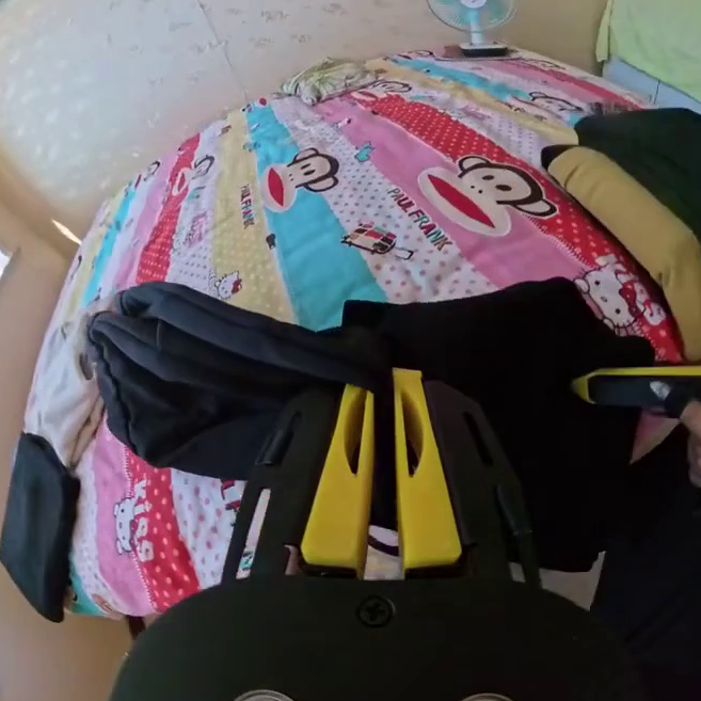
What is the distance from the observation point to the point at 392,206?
402 mm

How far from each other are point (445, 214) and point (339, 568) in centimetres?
40.1

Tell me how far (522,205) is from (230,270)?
417 mm

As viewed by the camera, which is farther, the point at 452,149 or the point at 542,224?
the point at 452,149

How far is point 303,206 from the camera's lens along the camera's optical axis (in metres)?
0.459

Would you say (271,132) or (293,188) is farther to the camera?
(271,132)

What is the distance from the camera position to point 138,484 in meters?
0.318

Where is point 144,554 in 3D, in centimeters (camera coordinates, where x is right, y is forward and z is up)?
(-26.4, 27.1, -23.6)

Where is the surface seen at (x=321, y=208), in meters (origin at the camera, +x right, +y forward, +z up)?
(-0.048, 0.442, 0.218)

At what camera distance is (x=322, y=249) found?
392 millimetres

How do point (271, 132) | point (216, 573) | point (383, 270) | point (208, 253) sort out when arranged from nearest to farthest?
1. point (216, 573)
2. point (383, 270)
3. point (208, 253)
4. point (271, 132)

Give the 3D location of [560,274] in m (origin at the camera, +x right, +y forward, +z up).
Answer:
(0.222, 0.269, 0.087)

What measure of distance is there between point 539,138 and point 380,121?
33.6cm

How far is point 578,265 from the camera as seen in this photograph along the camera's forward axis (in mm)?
267

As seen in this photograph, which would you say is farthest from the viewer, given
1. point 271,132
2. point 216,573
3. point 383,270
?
point 271,132

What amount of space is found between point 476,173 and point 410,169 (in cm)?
10.6

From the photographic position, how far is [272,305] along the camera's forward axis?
36.6 centimetres

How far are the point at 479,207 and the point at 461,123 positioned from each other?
11.83 inches

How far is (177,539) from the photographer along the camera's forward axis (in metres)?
0.268

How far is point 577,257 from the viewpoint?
272 mm

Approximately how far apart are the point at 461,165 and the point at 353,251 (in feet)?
0.787

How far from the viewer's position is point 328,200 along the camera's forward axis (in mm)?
450
